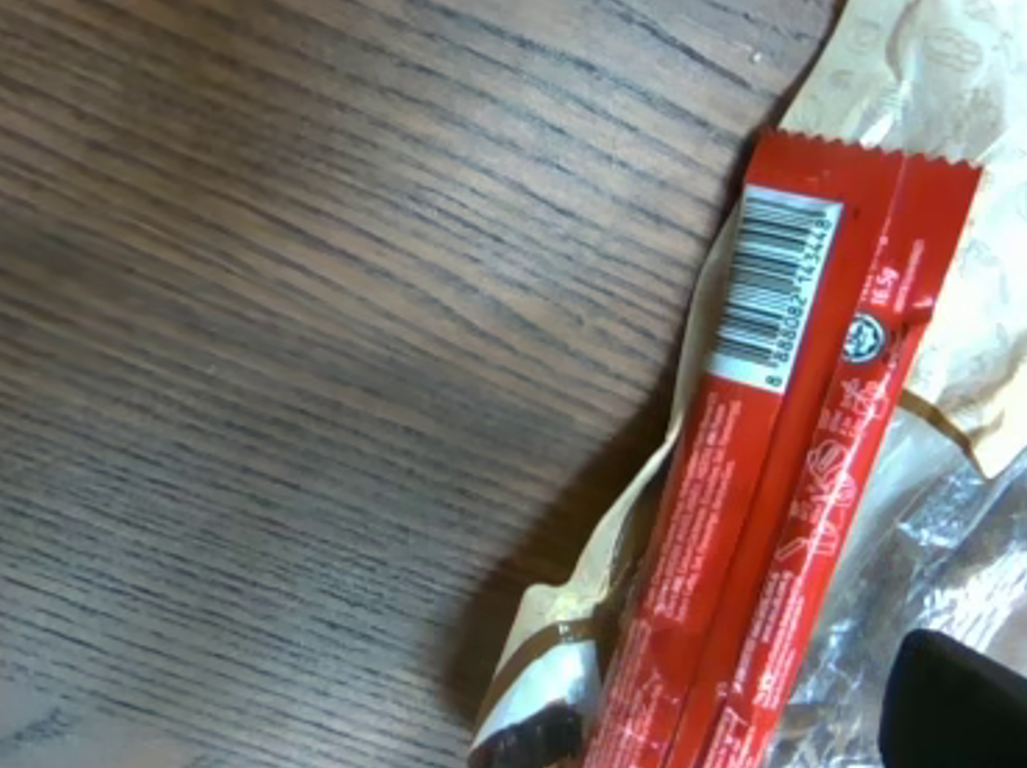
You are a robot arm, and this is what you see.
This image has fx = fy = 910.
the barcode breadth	0.5 inches.
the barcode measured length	1.3 inches.
